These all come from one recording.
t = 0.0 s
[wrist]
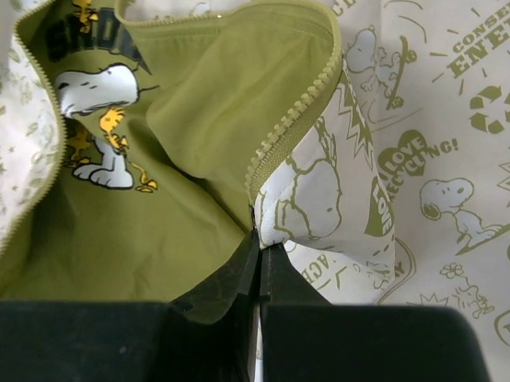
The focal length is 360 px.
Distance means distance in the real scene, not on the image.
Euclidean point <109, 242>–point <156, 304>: 34 cm
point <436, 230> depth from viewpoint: 31 cm
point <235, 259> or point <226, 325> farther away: point <235, 259>
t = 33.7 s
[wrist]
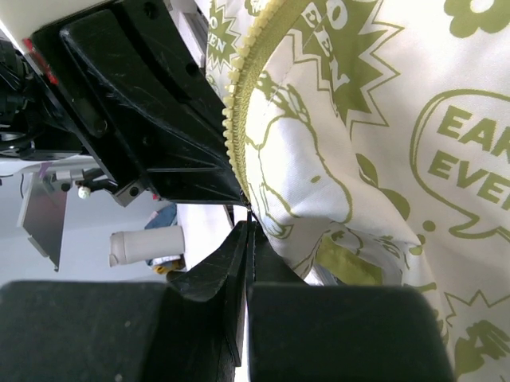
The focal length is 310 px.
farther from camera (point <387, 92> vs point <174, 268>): point <174, 268>
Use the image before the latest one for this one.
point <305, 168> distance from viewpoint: 12 cm
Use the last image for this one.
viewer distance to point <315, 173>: 9 cm
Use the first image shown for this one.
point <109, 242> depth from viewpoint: 35 cm
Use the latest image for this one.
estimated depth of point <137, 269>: 222 cm
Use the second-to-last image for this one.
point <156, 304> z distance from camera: 3 cm
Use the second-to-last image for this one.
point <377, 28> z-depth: 32 cm
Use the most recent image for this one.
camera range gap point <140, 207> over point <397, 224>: 230 cm
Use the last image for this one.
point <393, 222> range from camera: 9 cm
